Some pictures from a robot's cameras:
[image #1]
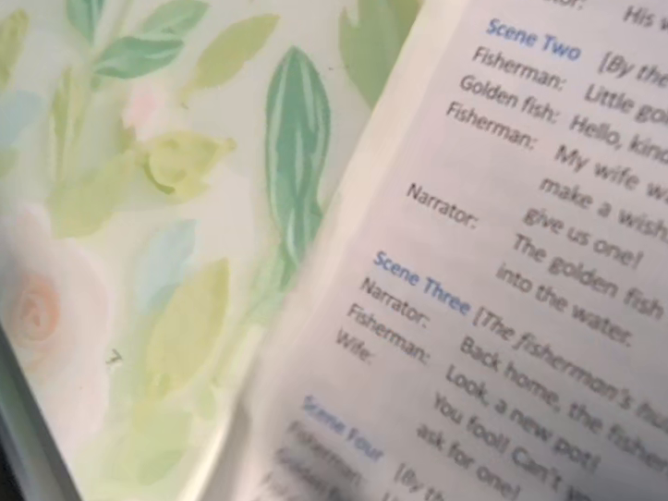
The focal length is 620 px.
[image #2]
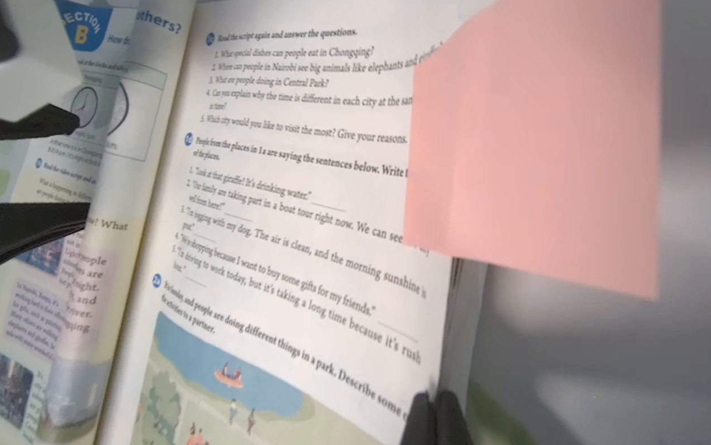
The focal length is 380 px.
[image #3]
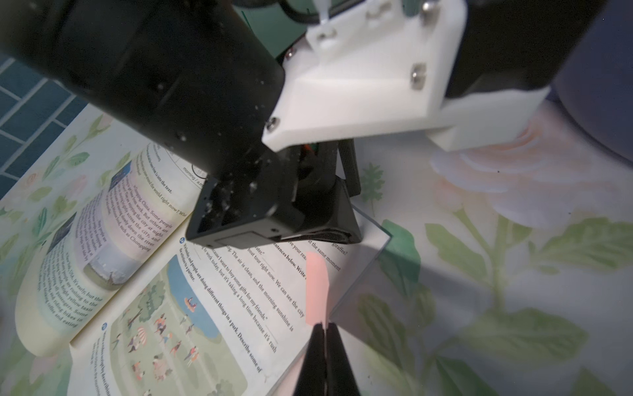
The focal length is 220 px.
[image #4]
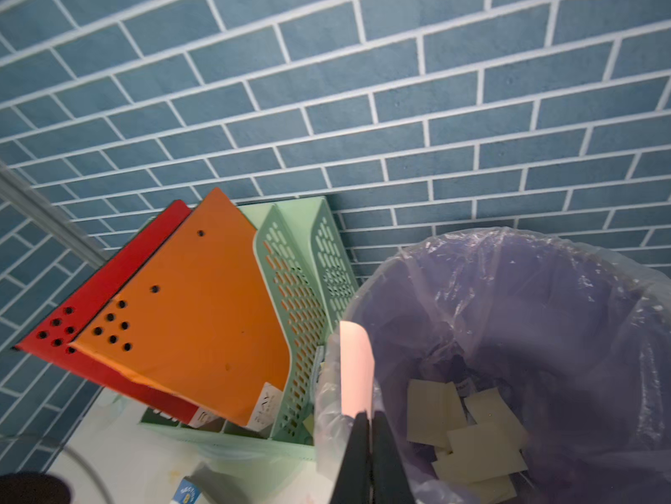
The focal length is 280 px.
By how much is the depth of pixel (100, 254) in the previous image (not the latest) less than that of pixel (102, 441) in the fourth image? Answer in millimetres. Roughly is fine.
391 millimeters

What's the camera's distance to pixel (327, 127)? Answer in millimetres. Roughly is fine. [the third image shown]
approx. 74 millimeters

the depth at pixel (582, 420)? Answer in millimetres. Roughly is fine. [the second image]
approx. 87 millimeters

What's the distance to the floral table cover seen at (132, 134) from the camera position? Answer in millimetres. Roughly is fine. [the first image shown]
approx. 214 millimeters

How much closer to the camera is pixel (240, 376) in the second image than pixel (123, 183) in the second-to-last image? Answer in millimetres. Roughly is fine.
72 millimeters

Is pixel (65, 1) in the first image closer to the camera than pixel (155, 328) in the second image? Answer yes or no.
no

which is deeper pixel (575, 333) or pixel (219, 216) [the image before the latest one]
pixel (575, 333)

